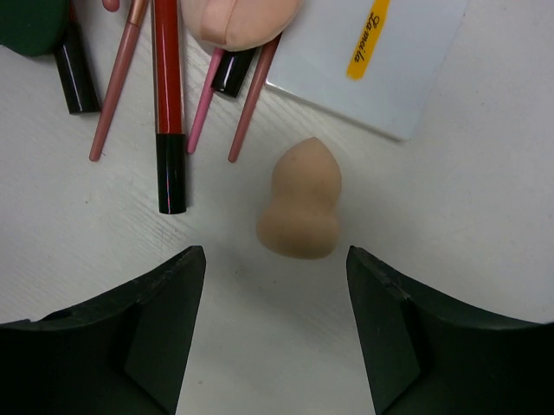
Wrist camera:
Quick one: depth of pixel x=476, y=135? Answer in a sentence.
Seen from the camera, pixel x=476, y=135 lies at a depth of 17.8 cm.

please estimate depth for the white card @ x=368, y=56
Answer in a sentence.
In this image, the depth of the white card @ x=368, y=56 is roughly 15.7 cm.

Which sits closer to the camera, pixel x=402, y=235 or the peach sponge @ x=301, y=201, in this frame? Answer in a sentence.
The nearer to the camera, of pixel x=402, y=235 and the peach sponge @ x=301, y=201, is the peach sponge @ x=301, y=201.

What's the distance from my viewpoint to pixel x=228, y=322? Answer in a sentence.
From where the picture was taken, pixel x=228, y=322 is about 19.0 cm away.

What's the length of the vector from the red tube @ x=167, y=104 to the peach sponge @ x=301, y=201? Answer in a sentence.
Between the red tube @ x=167, y=104 and the peach sponge @ x=301, y=201, the distance is 7.6 cm.

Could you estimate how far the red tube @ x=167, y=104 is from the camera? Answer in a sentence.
The red tube @ x=167, y=104 lies at roughly 15.6 cm from the camera.

